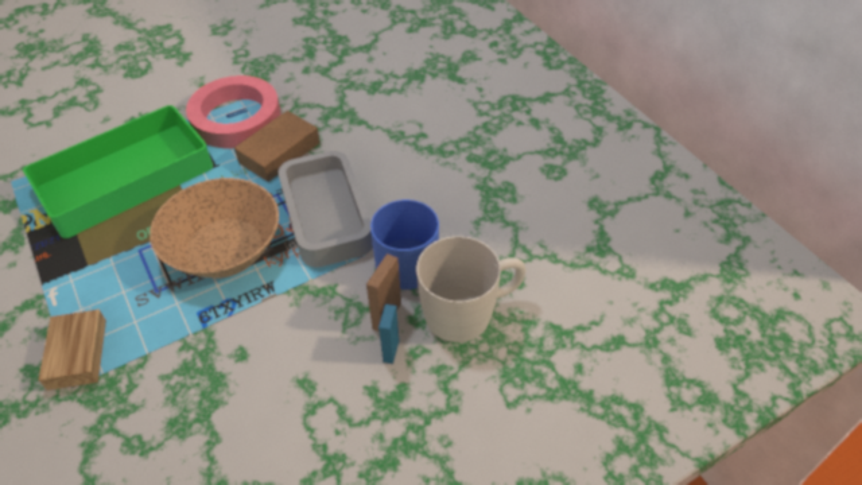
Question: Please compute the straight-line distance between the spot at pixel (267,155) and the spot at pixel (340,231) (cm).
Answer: 13.5

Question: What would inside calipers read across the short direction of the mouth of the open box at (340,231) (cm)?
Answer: 6.3

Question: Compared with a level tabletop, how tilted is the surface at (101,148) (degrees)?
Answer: 89

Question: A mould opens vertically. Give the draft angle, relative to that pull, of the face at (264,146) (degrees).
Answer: 90

